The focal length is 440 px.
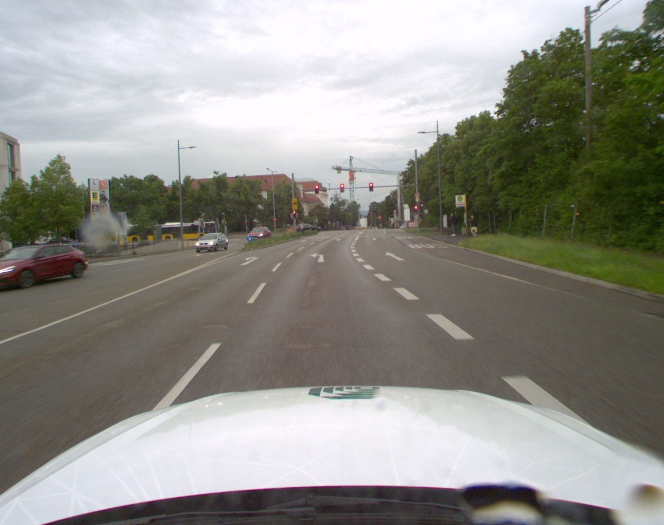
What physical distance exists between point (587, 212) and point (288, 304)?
18638mm

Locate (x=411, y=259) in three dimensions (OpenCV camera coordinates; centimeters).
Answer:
(318, -15, 1742)

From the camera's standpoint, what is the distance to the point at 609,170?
1547 cm

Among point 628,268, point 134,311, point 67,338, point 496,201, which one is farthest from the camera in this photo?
point 496,201

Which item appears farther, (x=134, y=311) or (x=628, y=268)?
(x=628, y=268)

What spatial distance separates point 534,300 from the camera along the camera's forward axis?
8.12 metres

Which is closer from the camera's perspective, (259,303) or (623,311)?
(623,311)

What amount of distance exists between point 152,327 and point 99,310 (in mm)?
2519

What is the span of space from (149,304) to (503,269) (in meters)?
9.83

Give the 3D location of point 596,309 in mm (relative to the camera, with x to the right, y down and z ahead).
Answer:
(4340, 746, 7179)

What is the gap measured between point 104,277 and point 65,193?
13.5 m

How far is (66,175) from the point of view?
26512 millimetres

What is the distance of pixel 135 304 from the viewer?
9.02m

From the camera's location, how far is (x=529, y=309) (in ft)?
23.8

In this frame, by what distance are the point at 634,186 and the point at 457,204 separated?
18360 millimetres

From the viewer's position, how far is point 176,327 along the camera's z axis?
262 inches

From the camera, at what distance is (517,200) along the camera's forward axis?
27926mm

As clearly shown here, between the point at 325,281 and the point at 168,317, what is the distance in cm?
470

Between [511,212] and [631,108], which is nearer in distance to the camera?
[631,108]

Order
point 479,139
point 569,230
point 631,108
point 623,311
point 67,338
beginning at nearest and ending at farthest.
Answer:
1. point 67,338
2. point 623,311
3. point 631,108
4. point 569,230
5. point 479,139

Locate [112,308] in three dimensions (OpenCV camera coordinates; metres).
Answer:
(-4.40, 0.87, 8.93)

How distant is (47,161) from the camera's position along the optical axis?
89.2ft

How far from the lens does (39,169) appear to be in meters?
27.1
